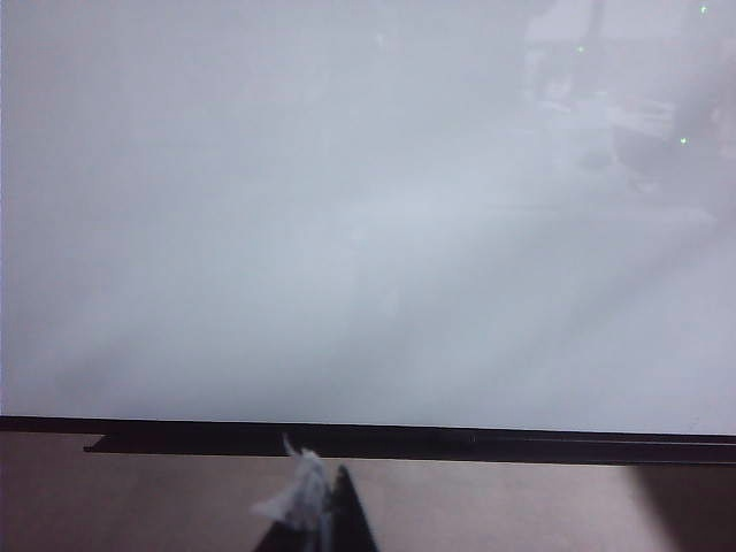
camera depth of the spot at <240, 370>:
45.8 centimetres
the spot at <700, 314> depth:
43.8 centimetres
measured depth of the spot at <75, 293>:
43.3 centimetres
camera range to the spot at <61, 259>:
42.2 centimetres
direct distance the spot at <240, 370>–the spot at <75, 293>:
14.9 centimetres
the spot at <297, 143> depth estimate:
38.6 centimetres
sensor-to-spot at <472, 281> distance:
42.5 centimetres
